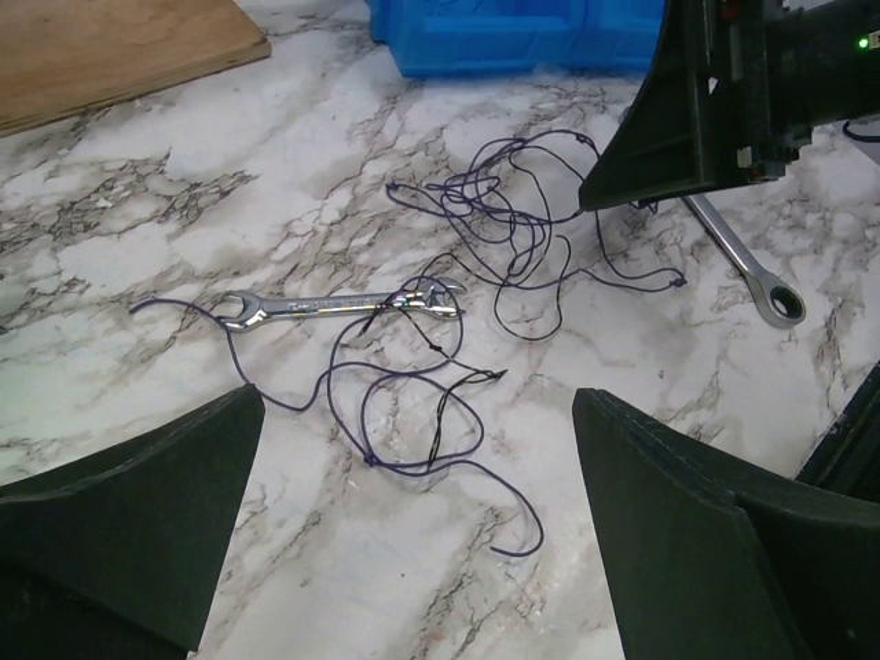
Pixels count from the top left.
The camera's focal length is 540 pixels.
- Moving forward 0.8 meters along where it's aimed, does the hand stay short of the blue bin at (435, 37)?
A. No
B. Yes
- A.
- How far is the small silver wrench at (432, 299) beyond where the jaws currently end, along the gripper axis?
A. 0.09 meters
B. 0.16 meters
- B.
